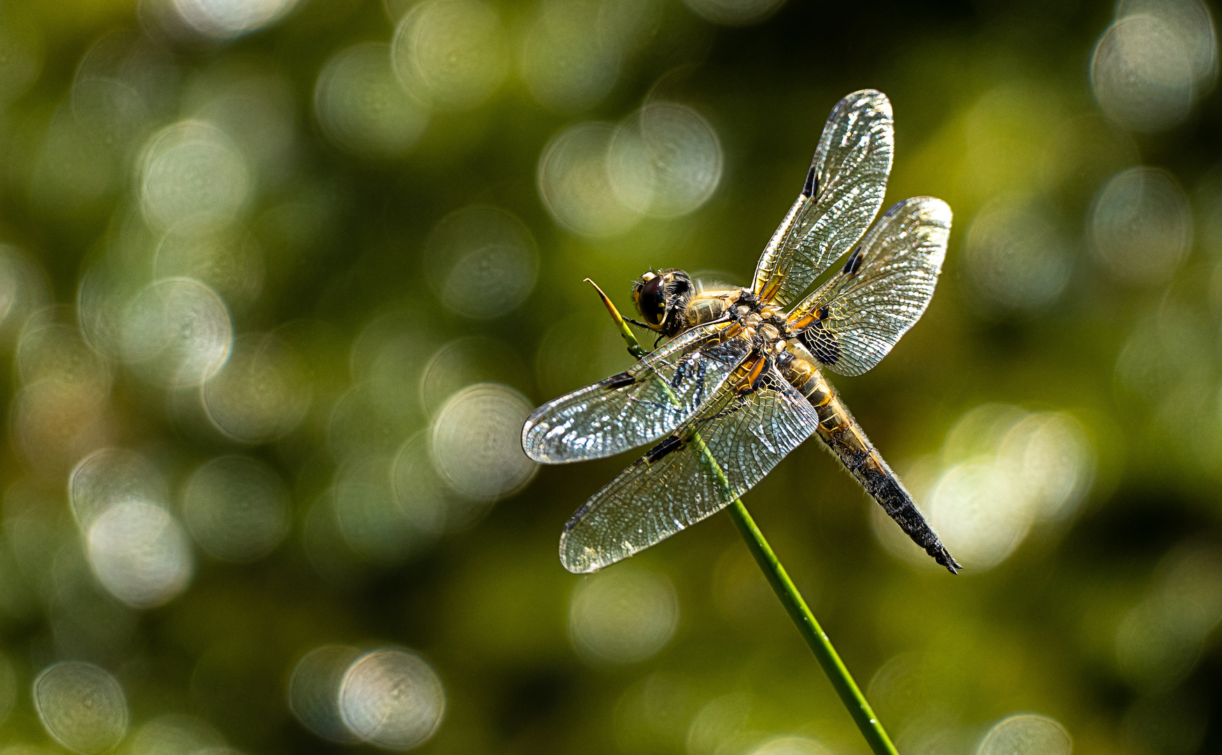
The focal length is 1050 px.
How far away from the viewer does the dragonfly at (757, 357) sit, in meters? Just the number. 0.109
